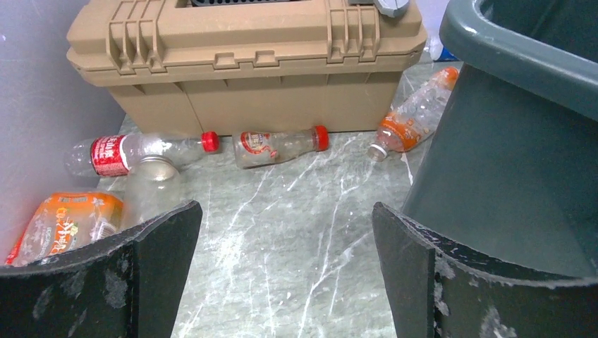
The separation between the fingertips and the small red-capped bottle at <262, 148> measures 12.4in.
